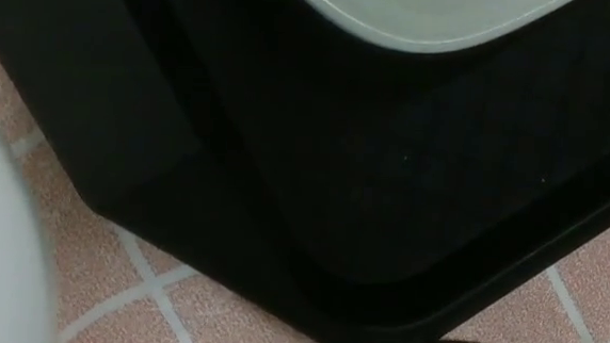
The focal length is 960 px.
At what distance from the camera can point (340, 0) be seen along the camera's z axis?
193 mm

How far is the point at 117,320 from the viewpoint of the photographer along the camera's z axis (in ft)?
0.674

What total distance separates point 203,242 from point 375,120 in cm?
5.5

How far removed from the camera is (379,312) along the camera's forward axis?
222 mm

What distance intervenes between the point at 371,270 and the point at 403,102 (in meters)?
0.040

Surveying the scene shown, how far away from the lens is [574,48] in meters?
0.237

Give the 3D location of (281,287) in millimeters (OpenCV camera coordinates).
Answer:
(-5, 25, 206)

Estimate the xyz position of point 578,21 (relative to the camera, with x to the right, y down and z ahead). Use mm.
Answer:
(66, -36, 236)

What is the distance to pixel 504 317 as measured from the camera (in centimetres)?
24.1

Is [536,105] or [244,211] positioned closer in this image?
[244,211]

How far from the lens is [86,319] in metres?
0.204

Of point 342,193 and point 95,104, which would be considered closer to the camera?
point 95,104

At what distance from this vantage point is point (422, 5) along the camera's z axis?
20.1 cm

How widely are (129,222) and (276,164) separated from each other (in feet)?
0.145

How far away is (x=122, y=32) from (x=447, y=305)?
9.9 cm

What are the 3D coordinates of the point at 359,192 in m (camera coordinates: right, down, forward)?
(0.013, 0.005, 0.224)

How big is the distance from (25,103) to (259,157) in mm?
52

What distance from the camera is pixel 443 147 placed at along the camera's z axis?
229mm

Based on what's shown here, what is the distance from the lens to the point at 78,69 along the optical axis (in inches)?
7.00

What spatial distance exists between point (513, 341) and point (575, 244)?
0.096 ft

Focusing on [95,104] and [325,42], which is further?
[325,42]
